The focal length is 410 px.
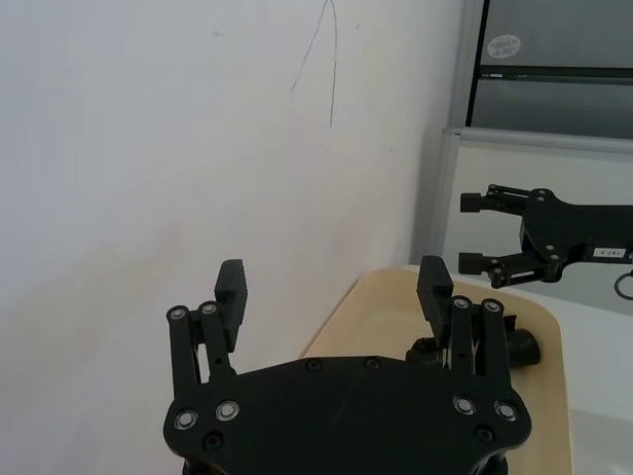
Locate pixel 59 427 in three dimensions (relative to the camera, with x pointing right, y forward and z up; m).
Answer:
(-0.122, 0.191, -0.090)

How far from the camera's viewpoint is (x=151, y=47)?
212 mm

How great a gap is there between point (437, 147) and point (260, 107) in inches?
31.58

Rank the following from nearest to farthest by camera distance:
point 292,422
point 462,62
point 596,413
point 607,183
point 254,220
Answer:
point 292,422 → point 254,220 → point 596,413 → point 607,183 → point 462,62

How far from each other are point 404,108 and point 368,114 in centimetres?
18.4

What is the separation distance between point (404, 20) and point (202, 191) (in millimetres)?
498

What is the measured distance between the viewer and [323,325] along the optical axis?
1.681 ft

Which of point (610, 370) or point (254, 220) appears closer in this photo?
point (254, 220)

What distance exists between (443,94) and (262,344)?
0.87m

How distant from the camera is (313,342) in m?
0.47

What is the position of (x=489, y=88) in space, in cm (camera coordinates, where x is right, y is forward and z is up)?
(56.1, 129.6, 48.2)

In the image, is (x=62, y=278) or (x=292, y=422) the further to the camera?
(x=62, y=278)

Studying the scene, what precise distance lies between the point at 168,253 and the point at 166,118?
0.08m

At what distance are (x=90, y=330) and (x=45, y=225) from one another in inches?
2.29

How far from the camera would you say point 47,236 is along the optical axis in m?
0.17

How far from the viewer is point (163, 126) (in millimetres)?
228

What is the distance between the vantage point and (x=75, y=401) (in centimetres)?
19.7

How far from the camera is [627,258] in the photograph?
0.970 ft

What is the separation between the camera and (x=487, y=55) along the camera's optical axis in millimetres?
1267

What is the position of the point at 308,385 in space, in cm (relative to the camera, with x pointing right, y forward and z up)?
(-0.2, 11.3, -4.1)

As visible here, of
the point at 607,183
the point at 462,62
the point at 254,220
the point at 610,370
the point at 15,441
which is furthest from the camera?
the point at 462,62

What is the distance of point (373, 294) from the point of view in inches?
24.24

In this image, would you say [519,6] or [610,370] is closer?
[610,370]
